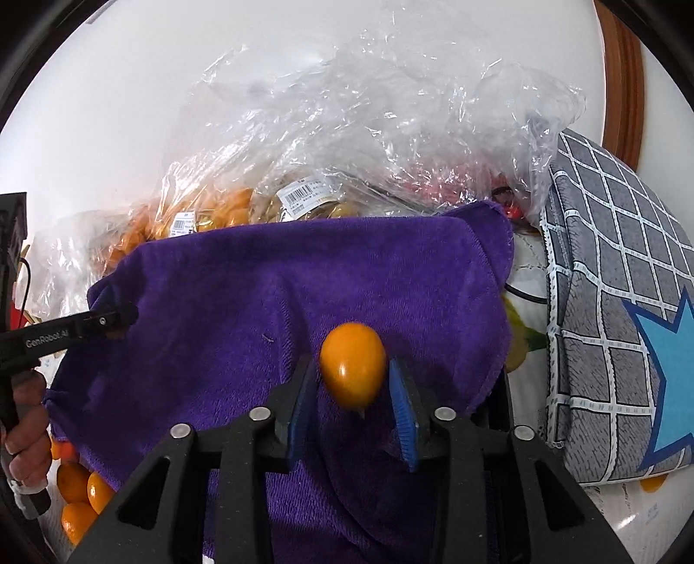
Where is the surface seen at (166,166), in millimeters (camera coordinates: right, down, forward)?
(-258, -178, 274)

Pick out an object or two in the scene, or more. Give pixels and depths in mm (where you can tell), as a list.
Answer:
- grey checked cushion (607, 313)
- bright orange oval fruit (352, 363): 111 mm

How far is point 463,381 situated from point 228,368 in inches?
5.25

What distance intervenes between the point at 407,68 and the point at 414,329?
0.602 feet

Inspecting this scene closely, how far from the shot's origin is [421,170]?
206mm

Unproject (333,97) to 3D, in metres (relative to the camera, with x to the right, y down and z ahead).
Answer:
(-0.018, -0.197, 0.213)

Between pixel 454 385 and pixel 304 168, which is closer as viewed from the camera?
pixel 454 385

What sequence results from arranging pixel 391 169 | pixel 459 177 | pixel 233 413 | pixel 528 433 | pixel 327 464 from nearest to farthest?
1. pixel 528 433
2. pixel 327 464
3. pixel 233 413
4. pixel 459 177
5. pixel 391 169

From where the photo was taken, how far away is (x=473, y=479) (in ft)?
0.157

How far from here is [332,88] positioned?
0.693ft

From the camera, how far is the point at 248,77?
0.722 ft

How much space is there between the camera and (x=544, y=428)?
0.317 ft

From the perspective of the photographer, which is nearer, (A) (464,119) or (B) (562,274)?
(B) (562,274)

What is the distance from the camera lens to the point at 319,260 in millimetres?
195

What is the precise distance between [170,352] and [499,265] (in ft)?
0.786

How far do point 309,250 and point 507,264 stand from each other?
0.464ft

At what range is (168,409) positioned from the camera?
13.1cm

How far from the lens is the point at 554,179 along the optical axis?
148 mm
